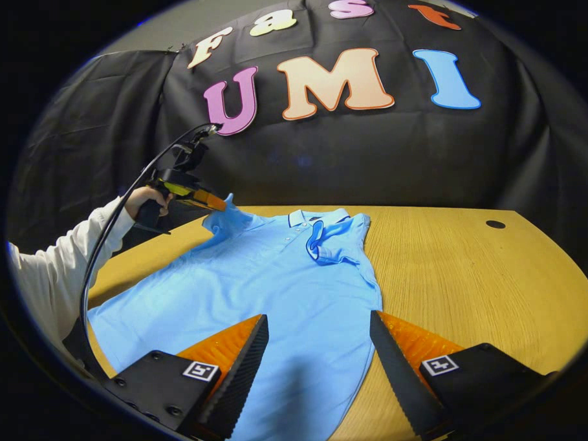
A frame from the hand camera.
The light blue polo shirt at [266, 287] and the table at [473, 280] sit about 31.3cm from each other.
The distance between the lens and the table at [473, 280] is 20.2cm.
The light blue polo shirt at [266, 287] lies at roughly 29.2cm from the camera.
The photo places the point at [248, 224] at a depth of 56.1cm.
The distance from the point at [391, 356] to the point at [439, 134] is 65.0cm.
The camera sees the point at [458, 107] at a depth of 38.2cm.
